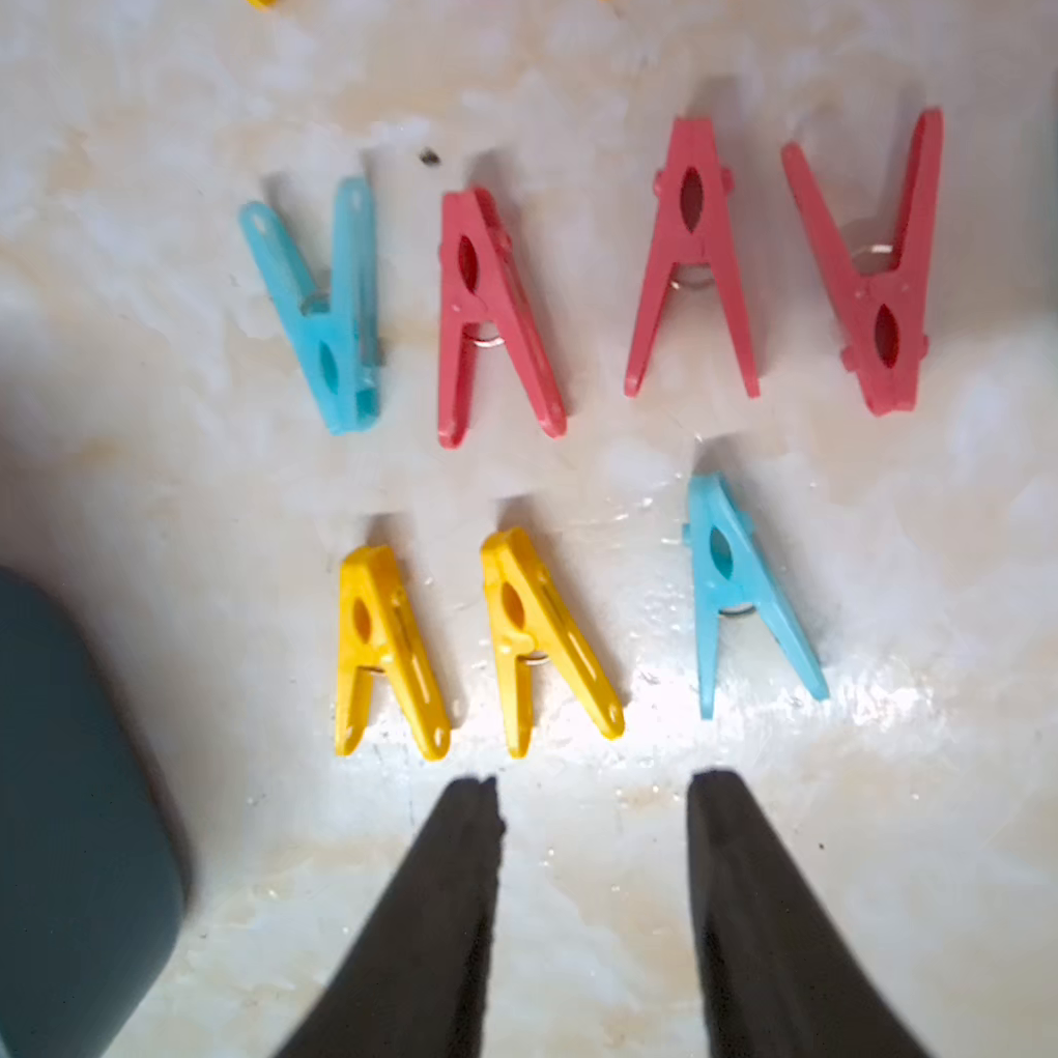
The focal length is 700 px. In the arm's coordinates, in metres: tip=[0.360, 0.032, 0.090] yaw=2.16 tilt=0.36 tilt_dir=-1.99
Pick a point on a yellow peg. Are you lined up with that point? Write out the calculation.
Yellow peg: at (533, 628)
Spot straight below the gripper: (650, 595)
Error right in the picture: about -0.028 m
Error up in the picture: about -0.006 m
Picture right, in the arm's axes = (cos(yaw), sin(yaw)) = (cos(2.16), sin(2.16)) = (-0.556, 0.831)
Picture up, in the arm's axes = (-sin(yaw), cos(yaw)) = (-0.831, -0.556)
Move = error right * picture right + error up * picture up = -0.028 * (-0.556, 0.831) + (-0.006) * (-0.831, -0.556) = (0.021, -0.020) m
Goal = tip + move = (0.360, 0.032) + (0.021, -0.020) = (0.381, 0.012) m
Length of the move = sqrt(0.021^2 + (-0.020)^2) = 0.029 m
Lined up (within 0.02 m)? 0.029 >= 0.02, so no
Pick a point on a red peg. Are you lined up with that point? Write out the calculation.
Red peg: at (879, 304)
Spot straight below the gripper: (650, 595)
Error right in the picture: about 0.046 m
Error up in the picture: about 0.068 m
Picture right, in the arm's axes = (cos(yaw), sin(yaw)) = (cos(2.16), sin(2.16)) = (-0.556, 0.831)
Picture up, in the arm's axes = (-sin(yaw), cos(yaw)) = (-0.831, -0.556)
Move = error right * picture right + error up * picture up = 0.046 * (-0.556, 0.831) + 0.068 * (-0.831, -0.556) = (-0.082, 0.000) m
Goal = tip + move = (0.360, 0.032) + (-0.082, 0.000) = (0.278, 0.032) m
Length of the move = sqrt((-0.082)^2 + 0.000^2) = 0.082 m
Lined up (within 0.02 m)? 0.082 >= 0.02, so no
